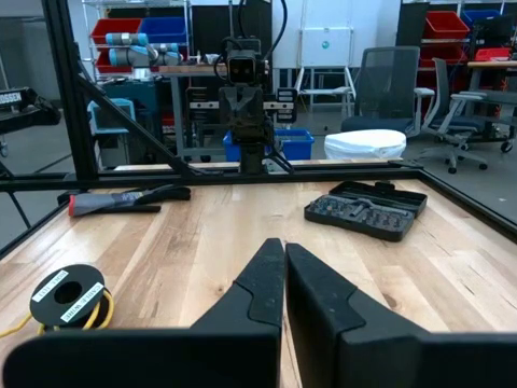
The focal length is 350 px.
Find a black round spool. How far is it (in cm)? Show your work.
Position in the image: (71, 285)
Opposite edges: (31, 297), (103, 295)
Apparent size = sqrt((103 - 31)^2 + (297 - 295)^2) = 72 px
Physical size ≈ 6.8 cm
Distance = focal length * physical size / apparent size = 350 * 6.8 / 72 = 33.1 cm
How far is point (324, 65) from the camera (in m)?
4.853
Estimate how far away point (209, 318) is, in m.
0.062
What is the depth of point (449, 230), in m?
0.530
